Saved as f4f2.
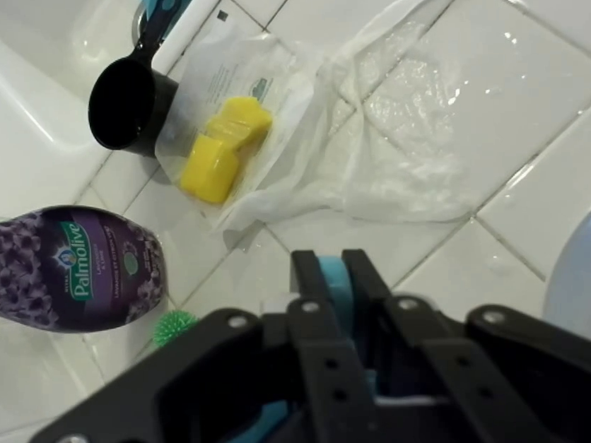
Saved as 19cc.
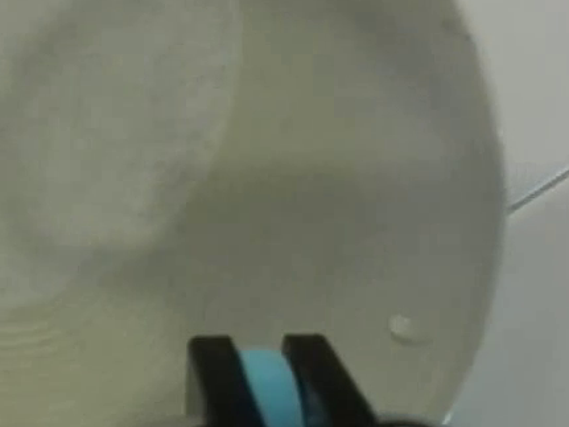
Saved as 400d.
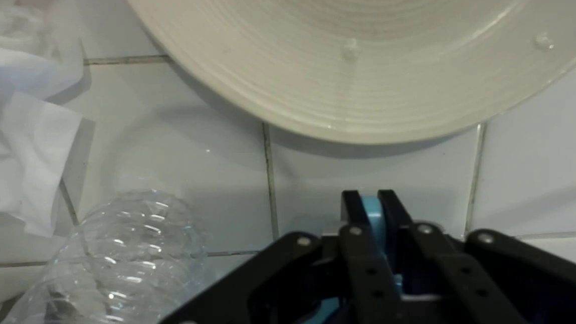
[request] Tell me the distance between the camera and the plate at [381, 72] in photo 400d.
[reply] The range from the camera to the plate at [381, 72] in photo 400d is 16.1 centimetres.
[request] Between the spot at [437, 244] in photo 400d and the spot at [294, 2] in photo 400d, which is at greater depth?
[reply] Depth comparison of the spot at [437, 244] in photo 400d and the spot at [294, 2] in photo 400d: the farther is the spot at [294, 2] in photo 400d.
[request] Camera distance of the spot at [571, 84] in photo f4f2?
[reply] The image puts the spot at [571, 84] in photo f4f2 at a depth of 33.3 centimetres.
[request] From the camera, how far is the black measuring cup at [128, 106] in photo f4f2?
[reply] In camera coordinates, the black measuring cup at [128, 106] in photo f4f2 has a depth of 43.6 centimetres.
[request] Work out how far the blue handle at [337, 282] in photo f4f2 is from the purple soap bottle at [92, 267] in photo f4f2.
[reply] From the blue handle at [337, 282] in photo f4f2 to the purple soap bottle at [92, 267] in photo f4f2 it is 27.9 centimetres.
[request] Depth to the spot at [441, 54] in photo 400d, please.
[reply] The distance from the camera to the spot at [441, 54] in photo 400d comes out to 15.7 centimetres.
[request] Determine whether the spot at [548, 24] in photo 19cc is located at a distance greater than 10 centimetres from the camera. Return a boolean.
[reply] true
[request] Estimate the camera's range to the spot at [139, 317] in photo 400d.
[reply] The spot at [139, 317] in photo 400d sits 13.5 centimetres from the camera.
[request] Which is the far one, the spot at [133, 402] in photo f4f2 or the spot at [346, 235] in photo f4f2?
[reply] Looking at the spot at [133, 402] in photo f4f2 and the spot at [346, 235] in photo f4f2, the one further back is the spot at [346, 235] in photo f4f2.
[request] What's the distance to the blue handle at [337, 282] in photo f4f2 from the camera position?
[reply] The blue handle at [337, 282] in photo f4f2 is at a depth of 15.6 centimetres.
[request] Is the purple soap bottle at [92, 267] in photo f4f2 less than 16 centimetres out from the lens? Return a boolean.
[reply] false
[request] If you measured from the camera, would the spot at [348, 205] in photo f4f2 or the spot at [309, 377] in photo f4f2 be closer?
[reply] Looking at the spot at [348, 205] in photo f4f2 and the spot at [309, 377] in photo f4f2, the camera sits closer to the spot at [309, 377] in photo f4f2.
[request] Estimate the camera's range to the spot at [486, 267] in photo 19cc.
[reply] The range from the camera to the spot at [486, 267] in photo 19cc is 22.2 centimetres.
